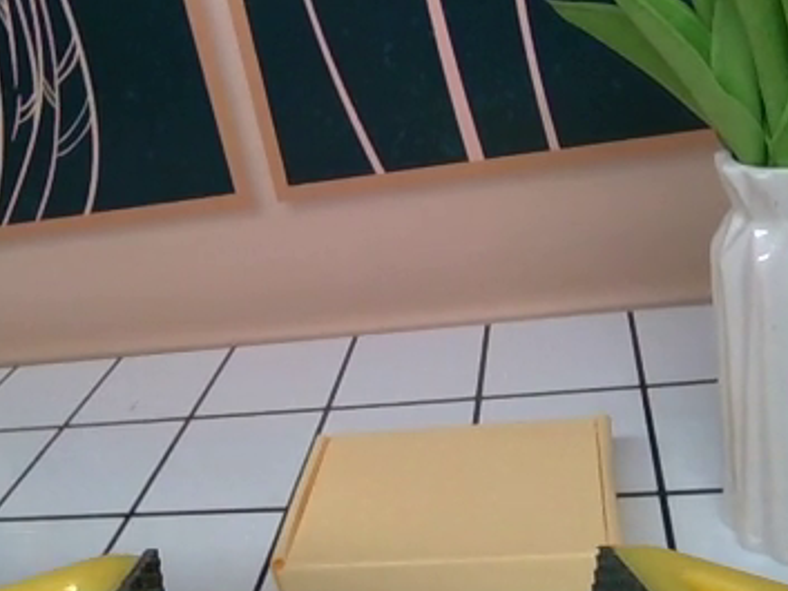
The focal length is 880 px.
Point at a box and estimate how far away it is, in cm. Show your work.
Location: (458, 531)
Edges: (278, 549), (617, 526)
Apparent size = sqrt((617 - 278)^2 + (549 - 526)^2) = 340 px
Actual size: about 14.9 cm
Depth = focal length * actual size / apparent size = 880 * 14.9 / 340 = 38.6 cm
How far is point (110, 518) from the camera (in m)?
0.520
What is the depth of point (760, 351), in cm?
34.6
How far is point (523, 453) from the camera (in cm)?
42.6
